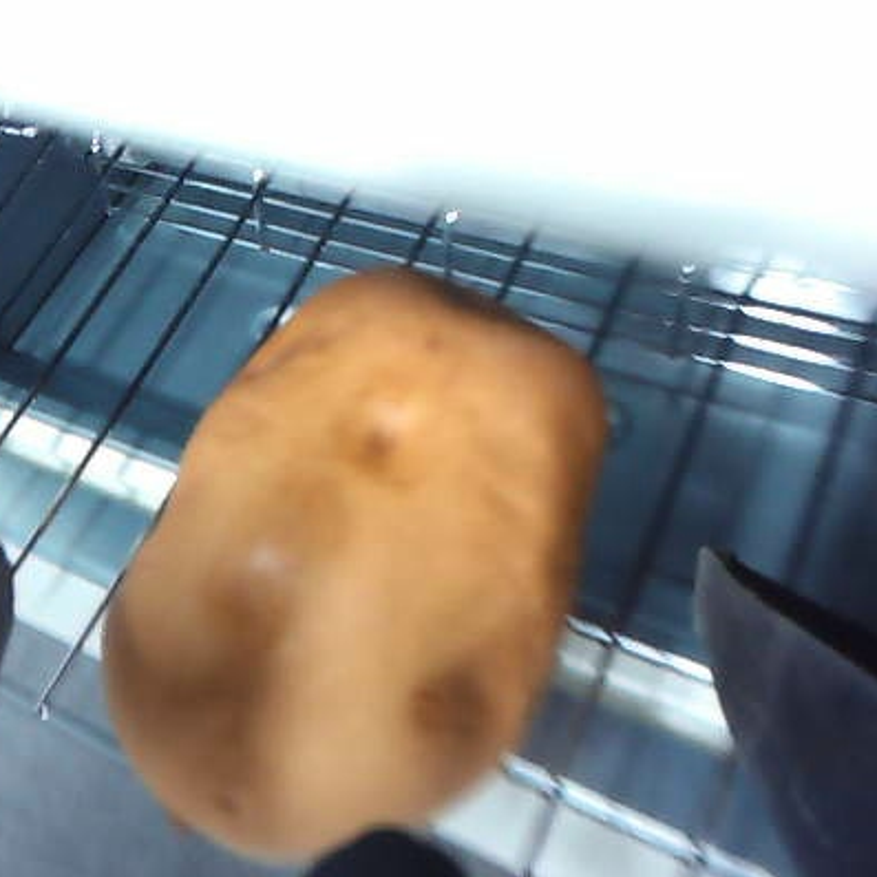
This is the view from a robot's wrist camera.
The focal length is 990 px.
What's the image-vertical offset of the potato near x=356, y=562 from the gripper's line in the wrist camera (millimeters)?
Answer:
Up 10 millimeters.
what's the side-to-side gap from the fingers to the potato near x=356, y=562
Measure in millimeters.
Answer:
Left 2 millimeters.
